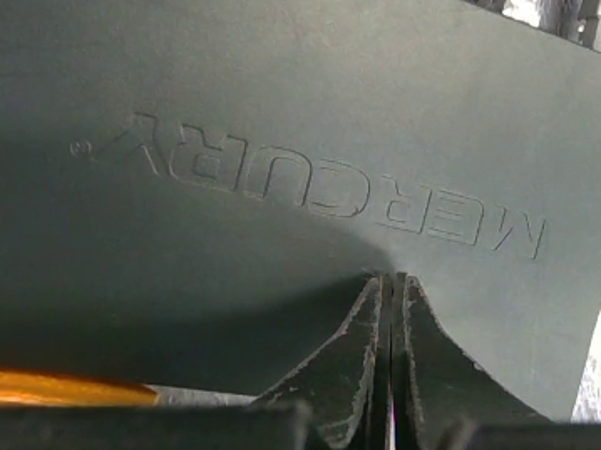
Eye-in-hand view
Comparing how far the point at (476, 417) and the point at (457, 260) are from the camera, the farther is the point at (457, 260).
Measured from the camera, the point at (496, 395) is 8.2 centimetres away.
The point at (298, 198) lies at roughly 14.4 centimetres from the camera.
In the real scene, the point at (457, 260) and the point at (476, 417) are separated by 8.3 centimetres, point to point.
